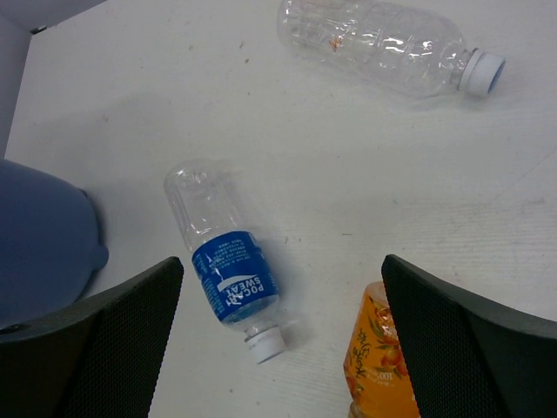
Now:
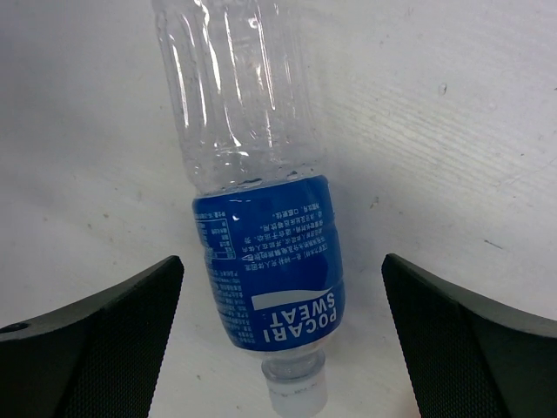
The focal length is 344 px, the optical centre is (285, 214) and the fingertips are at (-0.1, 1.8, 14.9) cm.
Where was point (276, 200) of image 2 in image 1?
[217, 241]
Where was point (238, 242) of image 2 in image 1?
[206, 263]
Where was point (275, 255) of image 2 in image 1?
[222, 263]
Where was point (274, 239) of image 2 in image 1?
[220, 257]
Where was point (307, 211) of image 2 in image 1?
[234, 242]
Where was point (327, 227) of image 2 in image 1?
[250, 249]
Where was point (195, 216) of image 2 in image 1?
[192, 265]
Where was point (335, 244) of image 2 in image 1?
[257, 256]
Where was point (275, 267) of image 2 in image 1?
[223, 268]
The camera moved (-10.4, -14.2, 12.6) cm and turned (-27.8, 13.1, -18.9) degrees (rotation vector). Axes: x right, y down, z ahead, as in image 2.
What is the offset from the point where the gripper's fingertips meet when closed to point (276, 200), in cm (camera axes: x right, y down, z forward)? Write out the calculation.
In image 1: (217, 241)
Lens distortion: small
With the camera's turn undone = (217, 241) rotated by (27.8, -13.1, 18.9) degrees = (142, 18)
Disparity in y = 18 - 200 = -182 px
Pixels from centre = 18 - 214 = -196 px
Depth = (focal length · move down - pixels from centre · move ahead) / disparity = (344 · (-14.2) - (-196) · 12.6) / (-182) = (-4884.8 - (-2469.6)) / (-182) = -2415.2 / (-182) = 13.3 cm
Right of the camera = (x - centre x) · depth / focal length = (276 - 285) · 13.3 / 344 = -0.3 cm
Down from the camera = (y - centre y) · depth / focal length = (200 - 214) · 13.3 / 344 = -0.5 cm
From the fingertips = (right, down, depth) - fingertips = (-0.3, -0.5, 13.3) - (-0.1, 1.8, 14.9) = (-0.2, -2.3, -1.6) cm
Is that point where the fingertips would close? no
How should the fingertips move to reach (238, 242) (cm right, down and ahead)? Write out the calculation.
In image 1: (206, 263)
Lens distortion: small
With the camera's turn undone = (206, 263) rotated by (27.8, -13.1, 18.9) degrees = (124, 41)
Disparity in y = 41 - 242 = -201 px
Pixels from centre = 41 - 214 = -173 px
Depth = (focal length · move down - pixels from centre · move ahead) / disparity = (344 · (-14.2) - (-173) · 12.6) / (-201) = (-4884.8 - (-2179.8)) / (-201) = -2705 / (-201) = 13.5 cm
Right of the camera = (x - centre x) · depth / focal length = (238 - 285) · 13.5 / 344 = -1.8 cm
Down from the camera = (y - centre y) · depth / focal length = (242 - 214) · 13.5 / 344 = 1.1 cm
From the fingertips = (right, down, depth) - fingertips = (-1.8, 1.1, 13.5) - (-0.1, 1.8, 14.9) = (-1.7, -0.7, -1.4) cm
Is that point where the fingertips would close? maybe
